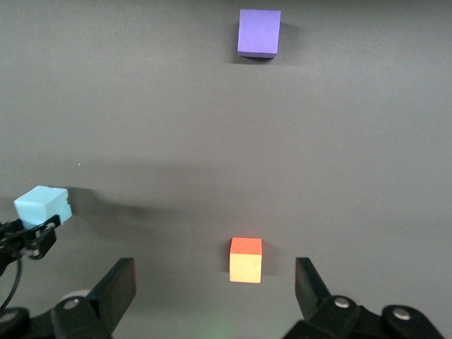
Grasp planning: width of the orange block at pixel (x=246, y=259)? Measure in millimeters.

about 63mm

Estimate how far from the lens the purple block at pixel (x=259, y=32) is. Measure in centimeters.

about 41.0cm

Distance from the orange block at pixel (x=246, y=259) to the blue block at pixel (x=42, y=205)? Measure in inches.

about 15.3in

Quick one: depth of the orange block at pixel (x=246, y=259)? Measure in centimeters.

about 51.7cm

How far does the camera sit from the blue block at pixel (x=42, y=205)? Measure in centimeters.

about 49.4cm

